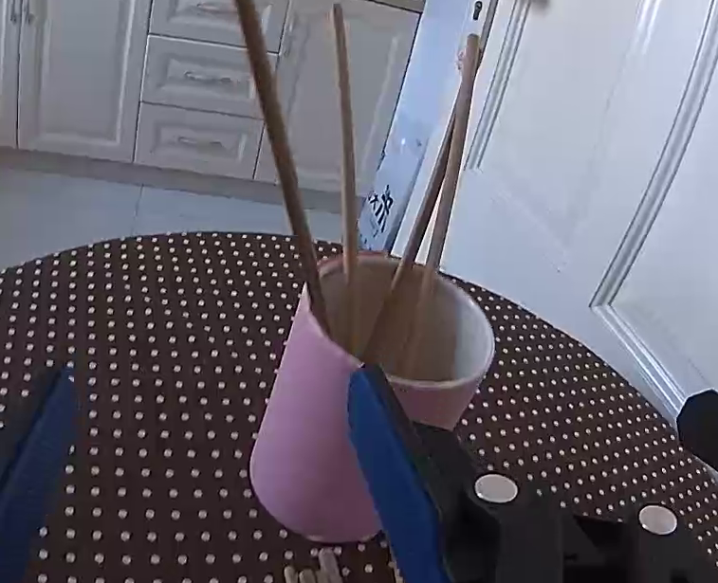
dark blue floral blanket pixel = not in frame
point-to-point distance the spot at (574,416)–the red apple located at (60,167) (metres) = can't see any red apple
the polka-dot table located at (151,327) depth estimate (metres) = 0.324
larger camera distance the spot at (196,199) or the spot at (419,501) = spot at (196,199)
